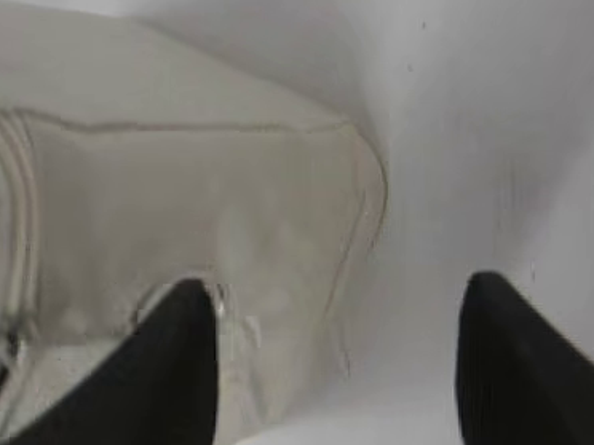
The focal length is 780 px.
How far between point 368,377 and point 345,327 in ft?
0.06

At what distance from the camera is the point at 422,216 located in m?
0.24

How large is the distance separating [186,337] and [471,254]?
14.0cm

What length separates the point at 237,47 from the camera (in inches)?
10.78

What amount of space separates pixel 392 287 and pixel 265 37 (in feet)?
0.31

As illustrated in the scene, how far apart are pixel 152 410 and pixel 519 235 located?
0.15 meters

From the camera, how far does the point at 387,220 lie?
0.798 ft

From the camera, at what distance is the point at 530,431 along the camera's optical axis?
8.4cm

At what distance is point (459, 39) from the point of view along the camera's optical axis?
22.2cm

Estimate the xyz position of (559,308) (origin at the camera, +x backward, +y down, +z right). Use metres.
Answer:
(-0.211, 0.023, 0.071)

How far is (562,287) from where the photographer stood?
21.0 centimetres

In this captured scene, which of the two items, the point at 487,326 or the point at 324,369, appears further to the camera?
the point at 324,369

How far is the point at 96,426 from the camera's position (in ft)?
0.27

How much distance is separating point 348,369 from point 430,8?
0.12 metres

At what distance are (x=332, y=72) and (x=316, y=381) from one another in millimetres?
103

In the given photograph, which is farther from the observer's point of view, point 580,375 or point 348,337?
point 348,337

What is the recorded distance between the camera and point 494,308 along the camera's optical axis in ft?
0.34

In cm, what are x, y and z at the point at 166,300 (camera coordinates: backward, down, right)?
(-11.1, 1.1, -1.8)

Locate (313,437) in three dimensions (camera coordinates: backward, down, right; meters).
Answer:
(-0.265, 0.071, 0.006)

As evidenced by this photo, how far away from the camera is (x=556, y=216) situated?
8.27 inches
